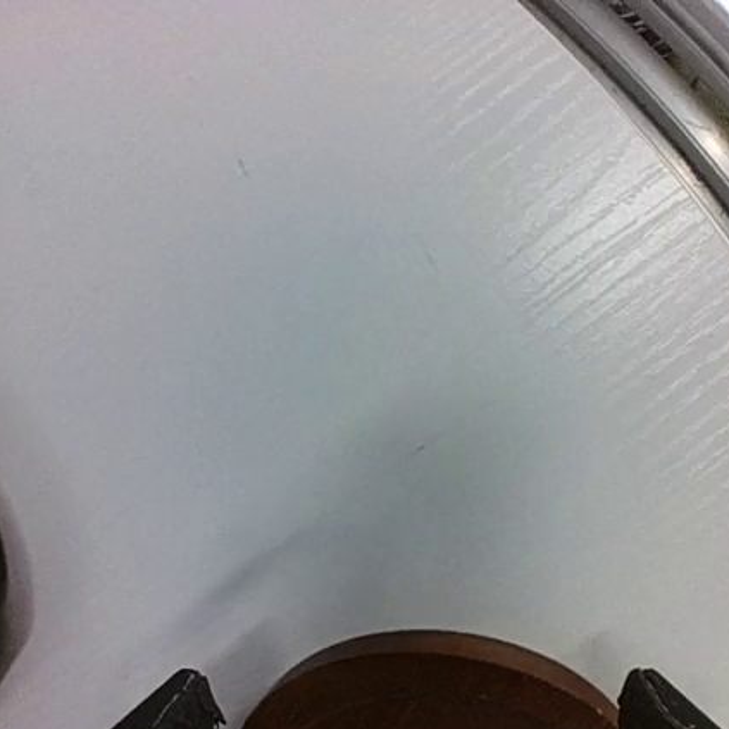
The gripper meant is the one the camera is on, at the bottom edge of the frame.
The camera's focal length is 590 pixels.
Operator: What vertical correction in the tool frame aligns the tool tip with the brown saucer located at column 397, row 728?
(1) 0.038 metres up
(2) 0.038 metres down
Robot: 2
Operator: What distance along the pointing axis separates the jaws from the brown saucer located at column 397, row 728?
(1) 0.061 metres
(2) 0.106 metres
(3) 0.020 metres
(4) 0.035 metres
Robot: 3
